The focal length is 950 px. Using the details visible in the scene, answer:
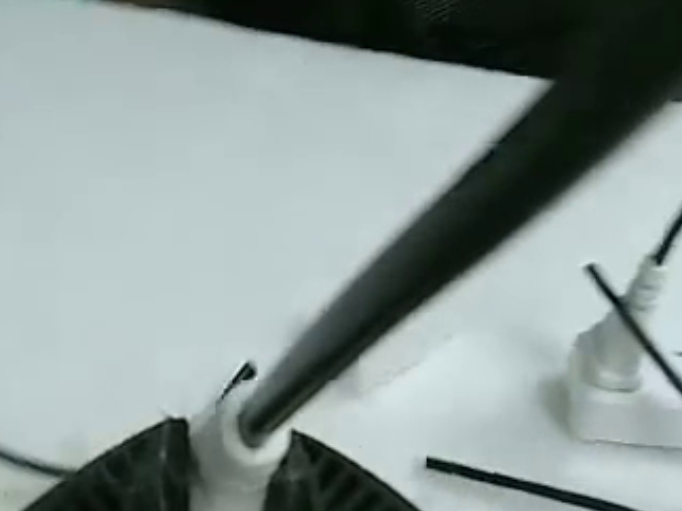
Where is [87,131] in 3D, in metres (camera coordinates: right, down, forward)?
(-0.109, -0.053, 0.409)

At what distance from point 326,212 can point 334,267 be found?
1.30 inches

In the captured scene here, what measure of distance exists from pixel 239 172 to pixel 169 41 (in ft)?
0.393

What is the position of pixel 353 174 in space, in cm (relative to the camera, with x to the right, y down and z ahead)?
(0.5, -3.3, 39.3)

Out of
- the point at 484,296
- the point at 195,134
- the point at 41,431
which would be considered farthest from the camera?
the point at 195,134

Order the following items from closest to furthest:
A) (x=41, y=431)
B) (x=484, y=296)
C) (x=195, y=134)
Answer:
1. (x=41, y=431)
2. (x=484, y=296)
3. (x=195, y=134)

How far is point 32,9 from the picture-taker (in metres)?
0.496

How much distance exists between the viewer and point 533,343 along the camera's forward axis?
32.3 cm

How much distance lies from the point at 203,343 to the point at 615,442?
13.3 centimetres

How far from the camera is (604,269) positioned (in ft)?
1.163

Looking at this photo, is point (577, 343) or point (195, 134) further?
point (195, 134)

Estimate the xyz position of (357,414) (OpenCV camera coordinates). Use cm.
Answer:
(0.5, 4.9, 29.4)

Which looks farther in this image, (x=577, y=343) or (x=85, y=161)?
(x=85, y=161)

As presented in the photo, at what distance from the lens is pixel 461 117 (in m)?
0.431

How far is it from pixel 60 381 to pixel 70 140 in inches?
5.56

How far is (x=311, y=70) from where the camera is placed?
458 millimetres

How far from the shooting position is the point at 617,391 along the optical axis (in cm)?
28.2

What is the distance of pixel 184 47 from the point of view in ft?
1.544

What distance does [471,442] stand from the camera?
0.945 feet

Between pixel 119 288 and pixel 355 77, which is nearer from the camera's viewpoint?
pixel 119 288

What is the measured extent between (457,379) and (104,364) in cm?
11.4

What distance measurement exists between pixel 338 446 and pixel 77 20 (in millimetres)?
303

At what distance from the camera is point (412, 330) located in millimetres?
324
